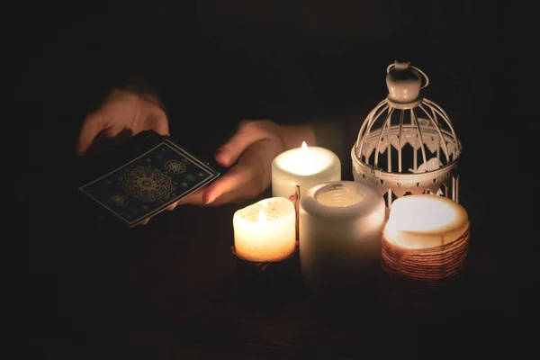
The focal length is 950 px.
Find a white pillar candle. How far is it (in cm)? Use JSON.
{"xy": [340, 234], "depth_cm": 80.1}
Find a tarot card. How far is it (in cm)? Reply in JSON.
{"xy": [149, 182], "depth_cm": 91.9}
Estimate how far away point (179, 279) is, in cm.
87.4
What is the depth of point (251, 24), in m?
1.310
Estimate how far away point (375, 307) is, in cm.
82.7
